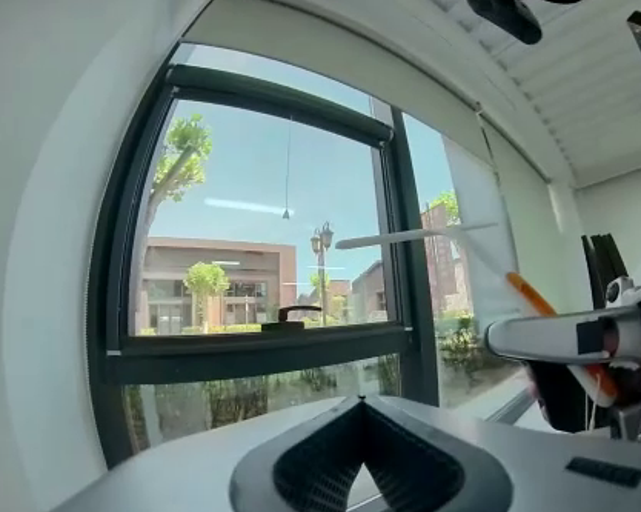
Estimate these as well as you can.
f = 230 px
lens-to-surface at [208, 392] distance:
20.0 in
lens-to-surface at [528, 228] distance:
53.0 in
lens-to-surface at [451, 294] distance:
33.1 in
lens-to-surface at [457, 159] distance:
43.6 in
lens-to-surface at [468, 177] distance:
43.7 in
lens-to-surface at [157, 159] distance:
23.9 in
the surface at [549, 223] z-depth:
68.3 in
